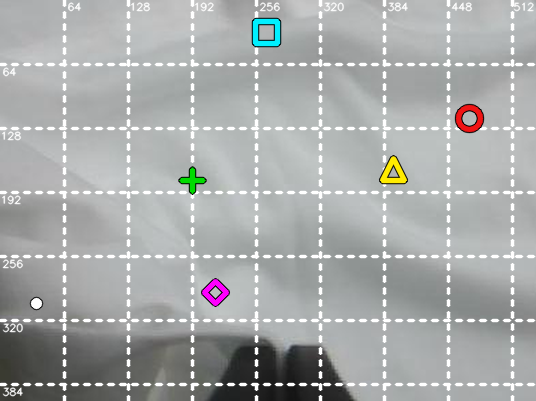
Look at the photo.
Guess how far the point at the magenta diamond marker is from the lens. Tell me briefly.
Somewhere near 23.4 cm.
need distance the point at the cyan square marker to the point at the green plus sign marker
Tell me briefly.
About 7.1 cm apart.
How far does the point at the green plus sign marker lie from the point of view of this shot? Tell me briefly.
24.1 cm.
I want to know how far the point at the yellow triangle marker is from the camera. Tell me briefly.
Close to 27.5 cm.
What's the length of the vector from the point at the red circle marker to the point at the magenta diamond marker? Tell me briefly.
approx 14.0 cm
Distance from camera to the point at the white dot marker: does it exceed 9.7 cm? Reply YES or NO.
YES.
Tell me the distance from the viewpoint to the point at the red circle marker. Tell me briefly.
That's 29.5 cm.
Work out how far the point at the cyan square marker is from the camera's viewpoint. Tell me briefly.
About 26.9 cm from the camera.
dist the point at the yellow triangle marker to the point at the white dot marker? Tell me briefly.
I'd say 15.4 cm.
